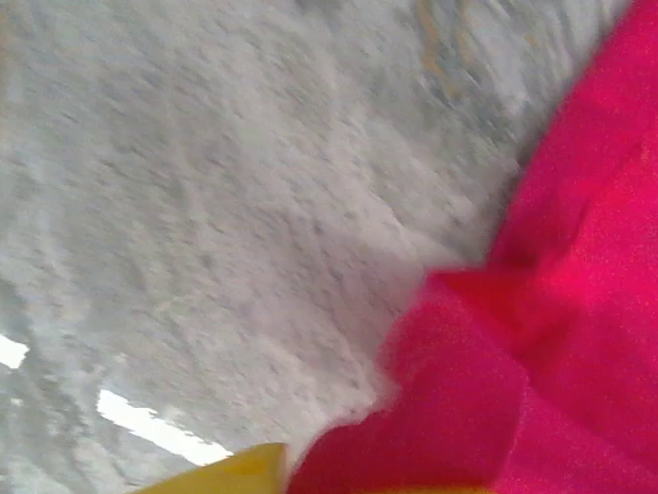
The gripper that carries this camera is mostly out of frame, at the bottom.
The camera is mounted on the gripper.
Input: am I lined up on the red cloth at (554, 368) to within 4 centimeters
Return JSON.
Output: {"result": false}
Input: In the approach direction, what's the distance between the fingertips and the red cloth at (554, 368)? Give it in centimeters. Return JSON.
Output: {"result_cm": 7.5}
